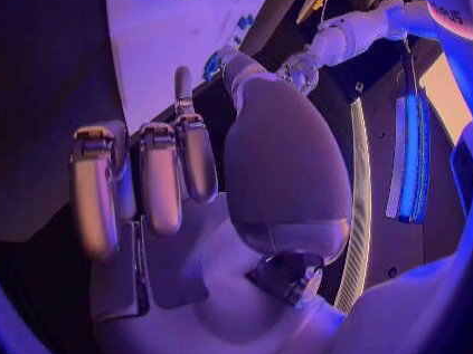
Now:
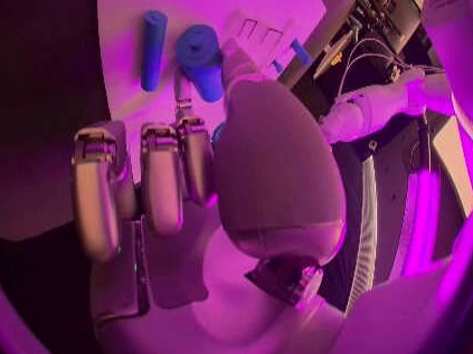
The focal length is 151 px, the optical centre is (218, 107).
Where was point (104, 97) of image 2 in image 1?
[103, 1]
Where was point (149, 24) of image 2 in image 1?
out of view
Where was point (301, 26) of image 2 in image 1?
out of view
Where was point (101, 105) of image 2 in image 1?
[100, 11]
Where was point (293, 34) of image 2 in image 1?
out of view
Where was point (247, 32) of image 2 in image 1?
out of view
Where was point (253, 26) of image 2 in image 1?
out of view
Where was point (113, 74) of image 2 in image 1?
out of view
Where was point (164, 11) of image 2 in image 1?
out of view
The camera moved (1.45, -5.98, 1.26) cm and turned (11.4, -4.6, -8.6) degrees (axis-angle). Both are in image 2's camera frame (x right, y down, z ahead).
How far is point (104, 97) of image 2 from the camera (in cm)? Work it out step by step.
Same point in image 1: (103, 1)
Lens distortion: too large to triangulate
Estimated depth ≈ 10.4 cm
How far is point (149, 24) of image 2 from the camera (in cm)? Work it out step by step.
Same point in image 1: out of view, so can't triangulate
Estimated depth ≈ 7.6 cm
